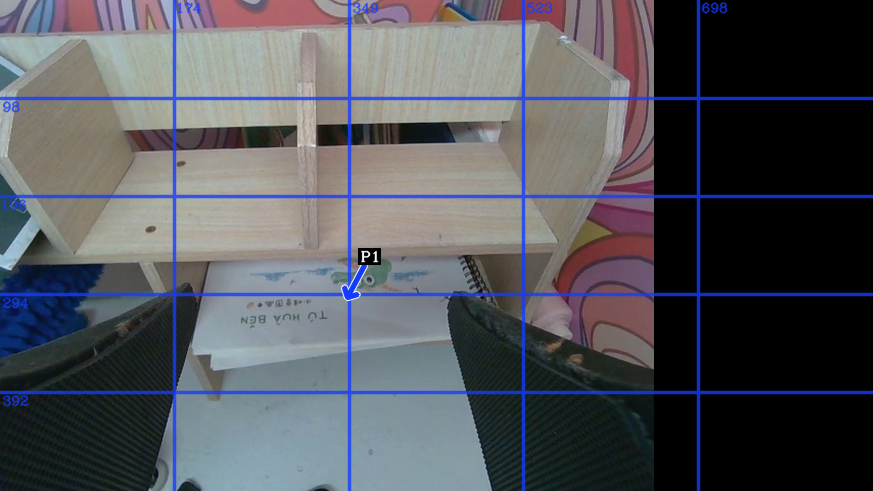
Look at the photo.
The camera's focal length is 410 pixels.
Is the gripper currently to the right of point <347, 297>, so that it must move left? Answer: nope
